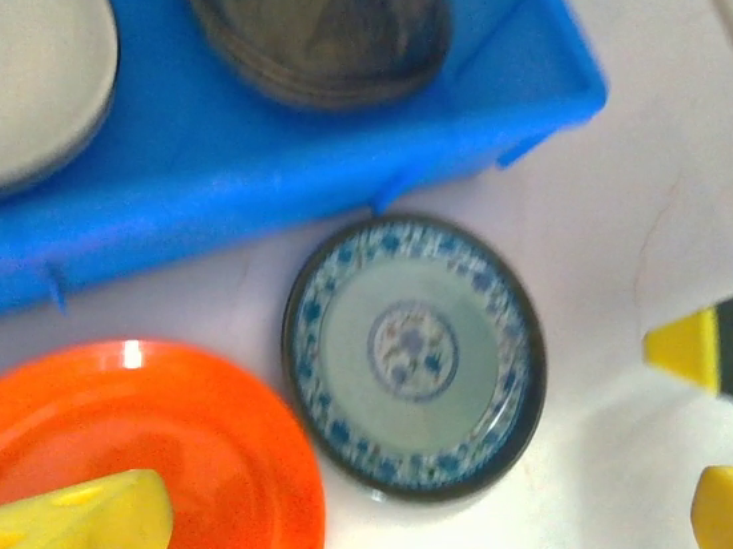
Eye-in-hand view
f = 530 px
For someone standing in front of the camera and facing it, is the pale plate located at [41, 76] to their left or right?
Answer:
right
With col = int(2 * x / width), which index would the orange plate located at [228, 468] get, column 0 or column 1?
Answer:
column 0
